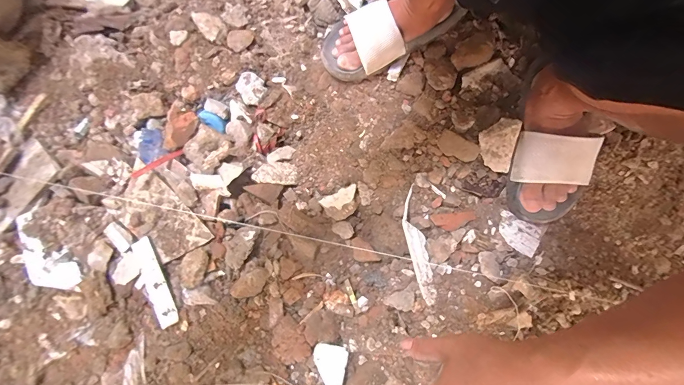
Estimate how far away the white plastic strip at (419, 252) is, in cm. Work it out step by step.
Endpoints: (407, 194), (433, 304)
Physical size ≈ 17.2 cm
Apparent size = sqrt((433 - 407)^2 + (304 - 194)^2) = 113 px
Focal length ≈ 310 px
Distance = focal length * physical size / apparent size = 310 * 17.2 / 113 = 47.2 cm
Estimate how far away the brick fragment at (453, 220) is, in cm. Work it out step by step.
Endpoints: (431, 221), (476, 217)
Physical size ≈ 7.1 cm
Apparent size = sqrt((476 - 431)^2 + (221 - 217)^2) = 45 px
Distance = focal length * physical size / apparent size = 310 * 7.1 / 45 = 48.9 cm
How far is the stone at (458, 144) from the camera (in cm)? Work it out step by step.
Endpoints: (438, 137), (476, 158)
Physical size ≈ 7.1 cm
Apparent size = sqrt((476 - 438)^2 + (158 - 137)^2) = 43 px
Distance = focal length * physical size / apparent size = 310 * 7.1 / 43 = 51.2 cm
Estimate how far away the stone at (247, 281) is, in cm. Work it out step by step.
Endpoints: (230, 294), (269, 274)
Physical size ≈ 6.5 cm
Apparent size = sqrt((269 - 230)^2 + (294 - 274)^2) = 44 px
Distance = focal length * physical size / apparent size = 310 * 6.5 / 44 = 45.8 cm
